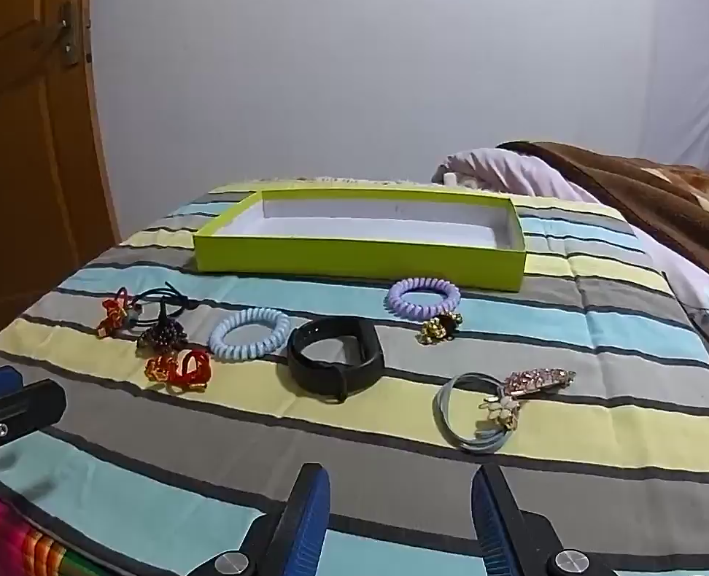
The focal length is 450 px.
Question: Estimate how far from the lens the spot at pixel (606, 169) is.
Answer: 0.74 m

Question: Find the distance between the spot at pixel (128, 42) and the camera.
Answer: 1.14 m

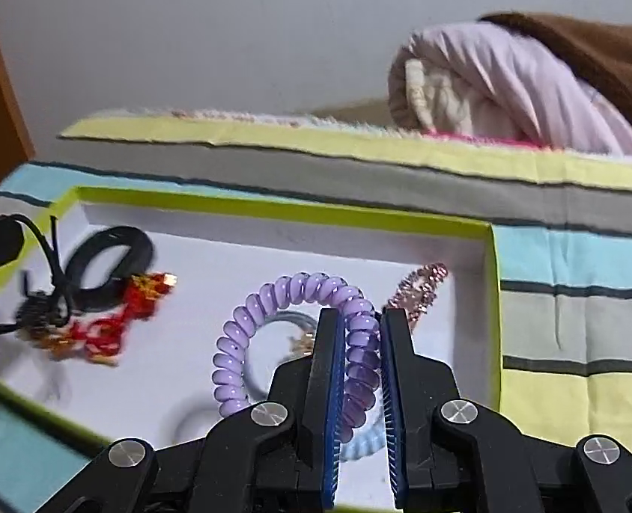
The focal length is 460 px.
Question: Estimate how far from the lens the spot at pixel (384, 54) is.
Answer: 1.22 m

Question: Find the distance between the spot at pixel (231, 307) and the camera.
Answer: 0.24 m

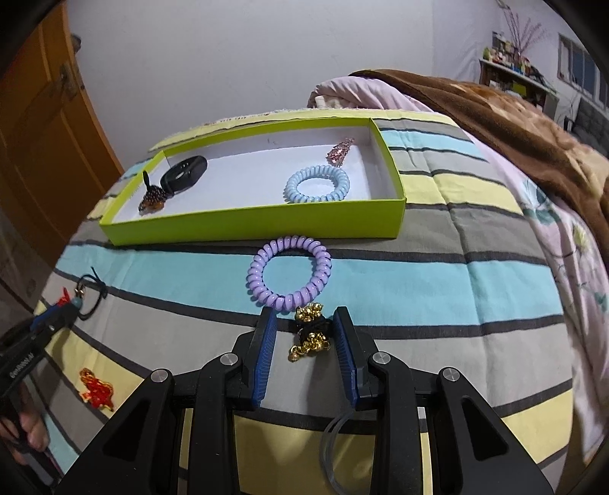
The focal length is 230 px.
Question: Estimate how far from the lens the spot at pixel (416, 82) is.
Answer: 0.44 m

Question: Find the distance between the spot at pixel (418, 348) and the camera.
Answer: 0.11 m

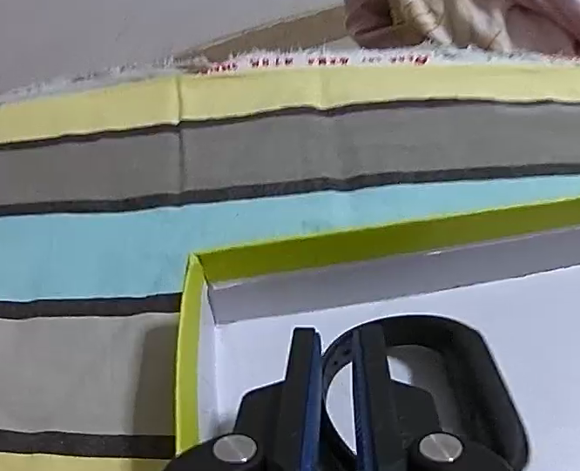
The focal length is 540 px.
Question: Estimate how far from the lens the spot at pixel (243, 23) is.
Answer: 1.18 m

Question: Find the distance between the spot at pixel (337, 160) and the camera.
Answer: 0.22 m

